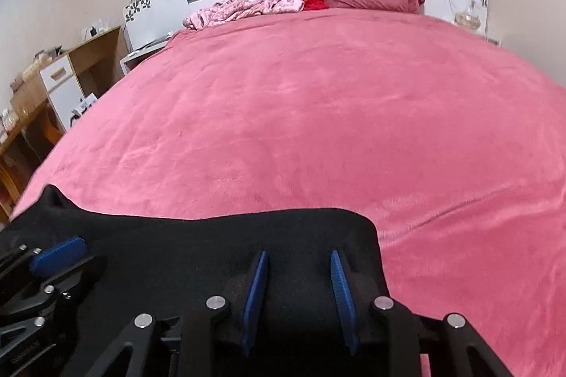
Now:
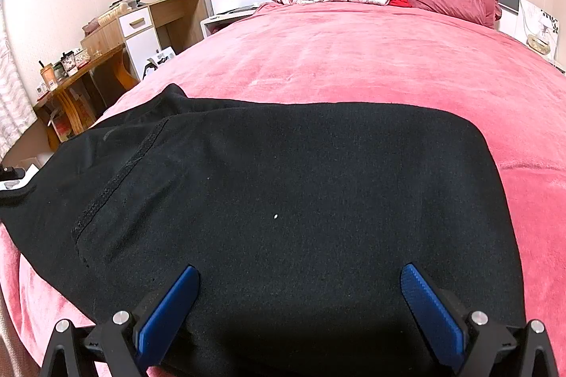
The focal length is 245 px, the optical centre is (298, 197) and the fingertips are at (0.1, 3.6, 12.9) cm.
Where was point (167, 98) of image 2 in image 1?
[43, 210]
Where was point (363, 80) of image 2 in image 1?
[230, 130]
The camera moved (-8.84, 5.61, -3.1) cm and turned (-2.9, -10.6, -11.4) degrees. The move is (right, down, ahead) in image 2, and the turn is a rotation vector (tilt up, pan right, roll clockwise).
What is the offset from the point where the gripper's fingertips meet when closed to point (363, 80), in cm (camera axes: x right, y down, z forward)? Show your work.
Same point in image 1: (230, 130)
Lens distortion: too large to triangulate
Estimated depth ≈ 26.8 cm
Right of the camera ≈ 8.0 cm
Down from the camera ≈ -14.3 cm
From the fingertips = (right, down, depth) − fingertips = (8.0, -14.3, 26.8) − (0.1, 3.6, 12.9) = (7.9, -17.9, 13.9) cm
Between the fingers? no
